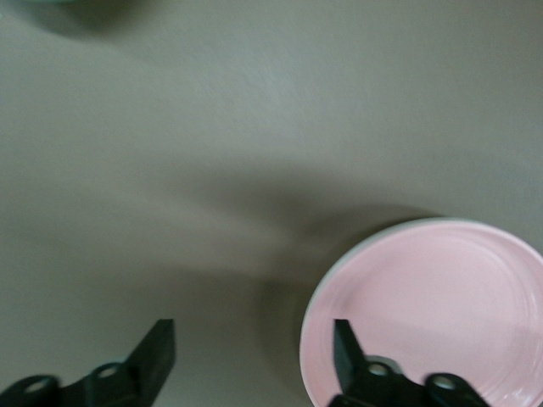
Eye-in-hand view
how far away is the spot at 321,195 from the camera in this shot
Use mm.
250 millimetres
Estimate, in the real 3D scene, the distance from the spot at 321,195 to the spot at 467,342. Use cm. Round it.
17 centimetres
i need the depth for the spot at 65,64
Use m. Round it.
0.23 metres
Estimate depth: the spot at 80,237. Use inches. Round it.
10 inches
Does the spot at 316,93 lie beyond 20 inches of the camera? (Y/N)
N
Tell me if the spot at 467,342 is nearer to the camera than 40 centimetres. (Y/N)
Y
